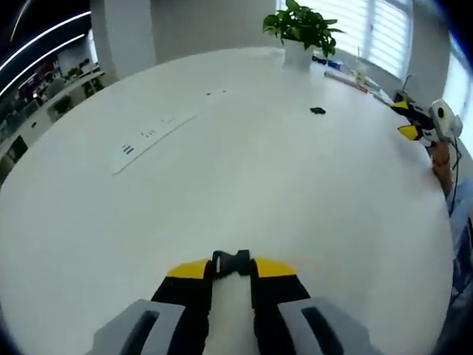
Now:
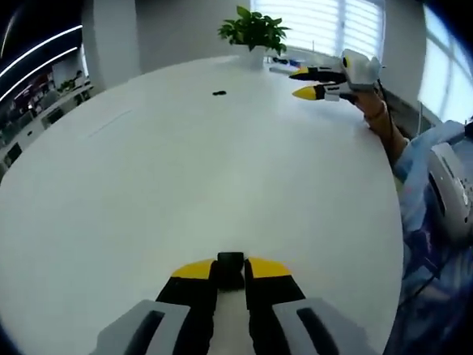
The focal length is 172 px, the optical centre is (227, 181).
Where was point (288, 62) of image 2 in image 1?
[327, 63]
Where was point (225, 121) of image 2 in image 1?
[364, 170]
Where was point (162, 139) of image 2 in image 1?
[316, 199]
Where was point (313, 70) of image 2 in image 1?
[410, 107]
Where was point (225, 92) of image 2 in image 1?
[324, 110]
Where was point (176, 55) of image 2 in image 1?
[195, 44]
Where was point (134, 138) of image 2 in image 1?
[261, 189]
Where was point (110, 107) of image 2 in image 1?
[153, 106]
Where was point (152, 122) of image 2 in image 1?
[272, 156]
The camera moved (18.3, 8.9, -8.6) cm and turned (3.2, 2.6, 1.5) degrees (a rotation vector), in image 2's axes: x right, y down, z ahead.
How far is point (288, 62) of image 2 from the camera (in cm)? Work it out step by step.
In image 1: (327, 63)
Lens distortion: too large to triangulate
Depth ≈ 100.0 cm
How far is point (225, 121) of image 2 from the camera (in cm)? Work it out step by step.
In image 1: (364, 170)
Lens distortion: too large to triangulate
Depth ≈ 27.5 cm
